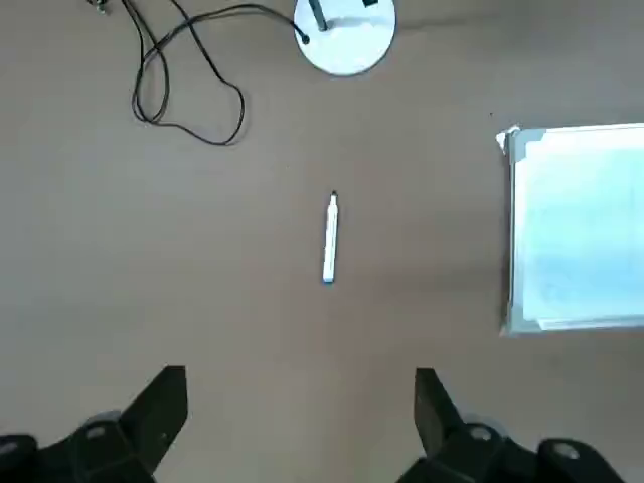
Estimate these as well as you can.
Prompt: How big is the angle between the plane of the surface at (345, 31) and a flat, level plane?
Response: 5°

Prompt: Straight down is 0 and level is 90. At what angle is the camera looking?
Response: 8°

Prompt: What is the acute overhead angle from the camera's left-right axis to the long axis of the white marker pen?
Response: 86°

